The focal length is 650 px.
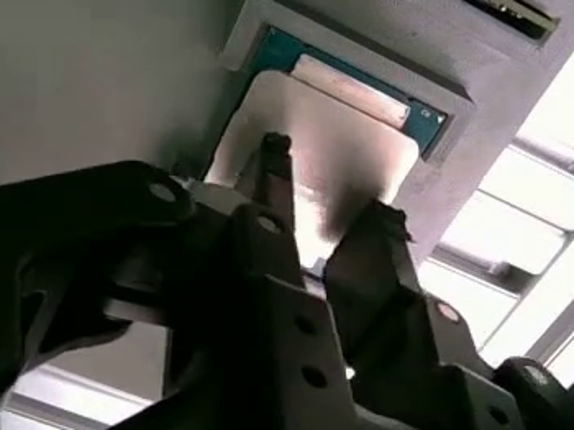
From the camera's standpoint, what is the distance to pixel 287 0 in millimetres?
152

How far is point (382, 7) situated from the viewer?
152 mm

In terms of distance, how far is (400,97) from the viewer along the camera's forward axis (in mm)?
151

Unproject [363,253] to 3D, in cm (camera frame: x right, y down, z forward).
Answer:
(1.7, 0.9, 14.6)

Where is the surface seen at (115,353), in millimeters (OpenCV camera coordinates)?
(-55, 44, 205)

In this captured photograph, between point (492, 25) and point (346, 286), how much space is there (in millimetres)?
61

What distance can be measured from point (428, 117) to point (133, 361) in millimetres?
120

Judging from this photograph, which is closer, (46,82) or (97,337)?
(97,337)

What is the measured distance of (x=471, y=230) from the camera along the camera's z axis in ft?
0.622

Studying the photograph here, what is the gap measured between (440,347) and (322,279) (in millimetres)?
65

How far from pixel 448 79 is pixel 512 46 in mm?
28

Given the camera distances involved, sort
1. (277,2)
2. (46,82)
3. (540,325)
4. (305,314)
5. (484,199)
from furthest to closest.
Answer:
(540,325) → (484,199) → (46,82) → (277,2) → (305,314)

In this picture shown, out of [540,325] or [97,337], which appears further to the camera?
[540,325]

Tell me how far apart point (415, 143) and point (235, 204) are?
2.07 inches

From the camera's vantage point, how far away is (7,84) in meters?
0.162

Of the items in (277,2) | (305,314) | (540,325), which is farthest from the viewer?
(540,325)

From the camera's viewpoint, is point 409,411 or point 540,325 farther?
point 540,325

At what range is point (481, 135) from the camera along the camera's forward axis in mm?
167

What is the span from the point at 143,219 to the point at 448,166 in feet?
0.315

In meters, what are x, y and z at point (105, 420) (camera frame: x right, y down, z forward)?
(-0.065, 0.074, 0.228)

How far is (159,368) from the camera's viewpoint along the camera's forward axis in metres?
0.208

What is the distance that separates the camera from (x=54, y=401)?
0.734 ft

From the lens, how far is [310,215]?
0.528ft
